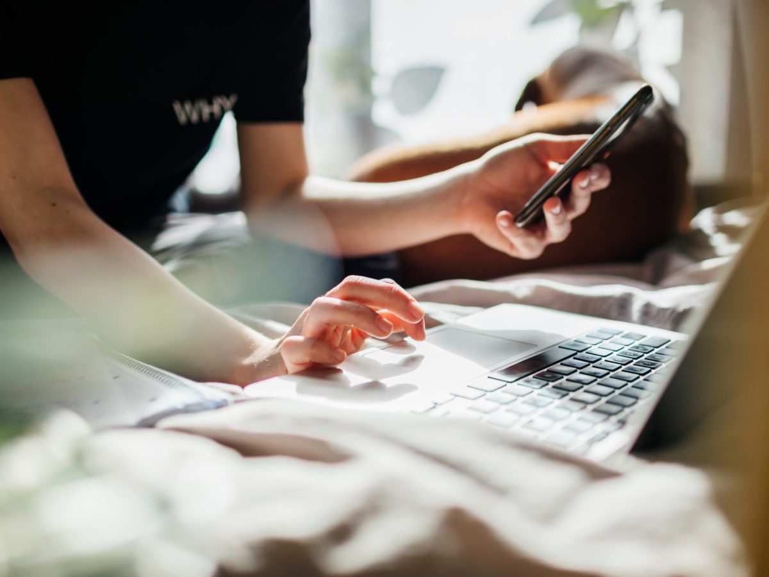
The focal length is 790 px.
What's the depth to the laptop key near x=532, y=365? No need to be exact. 60 cm
